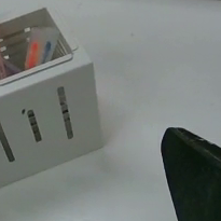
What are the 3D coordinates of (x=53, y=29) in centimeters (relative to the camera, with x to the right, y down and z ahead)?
(-5.3, -7.5, 38.8)

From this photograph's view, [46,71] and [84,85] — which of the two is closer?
[46,71]

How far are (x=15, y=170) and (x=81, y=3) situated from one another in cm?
29.5

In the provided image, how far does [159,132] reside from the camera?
18.34 inches

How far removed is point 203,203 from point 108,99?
0.382m

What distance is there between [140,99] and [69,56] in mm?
154

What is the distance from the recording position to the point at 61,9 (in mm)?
611

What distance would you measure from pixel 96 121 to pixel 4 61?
108 mm

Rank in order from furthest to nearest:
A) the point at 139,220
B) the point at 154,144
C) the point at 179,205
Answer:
the point at 154,144, the point at 139,220, the point at 179,205

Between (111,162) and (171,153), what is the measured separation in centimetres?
30.4

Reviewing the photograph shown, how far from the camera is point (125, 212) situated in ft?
1.347

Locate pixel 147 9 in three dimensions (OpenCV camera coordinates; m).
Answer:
(0.050, -0.140, 0.596)

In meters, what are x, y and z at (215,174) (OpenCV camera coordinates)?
(0.025, 0.015, 0.111)

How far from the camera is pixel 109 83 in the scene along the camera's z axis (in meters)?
0.514

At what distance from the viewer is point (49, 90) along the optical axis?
360mm

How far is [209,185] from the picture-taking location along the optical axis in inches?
4.52

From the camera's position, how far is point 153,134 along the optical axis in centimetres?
46.5

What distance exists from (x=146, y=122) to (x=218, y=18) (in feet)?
0.631

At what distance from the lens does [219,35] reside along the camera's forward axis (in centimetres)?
55.3

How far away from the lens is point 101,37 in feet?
1.861

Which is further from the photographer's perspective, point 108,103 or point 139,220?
point 108,103

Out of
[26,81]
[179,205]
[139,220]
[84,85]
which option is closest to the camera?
[179,205]

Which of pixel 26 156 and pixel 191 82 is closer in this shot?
pixel 26 156
